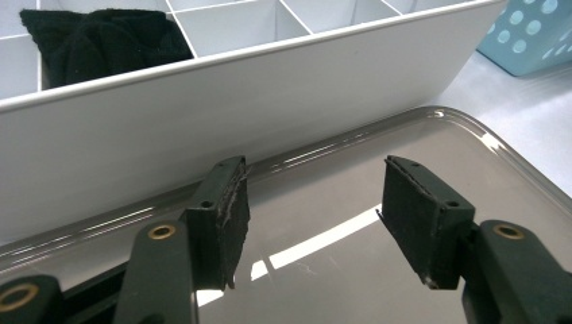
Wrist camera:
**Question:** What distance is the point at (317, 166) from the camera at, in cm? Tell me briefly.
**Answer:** The depth of the point at (317, 166) is 17.0 cm.

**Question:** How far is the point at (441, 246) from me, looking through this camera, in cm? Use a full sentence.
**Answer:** The camera sees the point at (441, 246) at a depth of 6.7 cm.

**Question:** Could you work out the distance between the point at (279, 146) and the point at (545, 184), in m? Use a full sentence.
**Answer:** The vector from the point at (279, 146) to the point at (545, 184) has a length of 0.156 m.

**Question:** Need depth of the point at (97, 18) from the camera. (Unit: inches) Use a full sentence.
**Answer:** The camera is separated from the point at (97, 18) by 4.9 in.

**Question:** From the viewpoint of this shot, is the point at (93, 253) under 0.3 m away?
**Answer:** Yes.

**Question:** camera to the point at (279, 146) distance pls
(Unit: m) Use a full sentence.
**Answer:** The distance between the lens and the point at (279, 146) is 0.161 m.

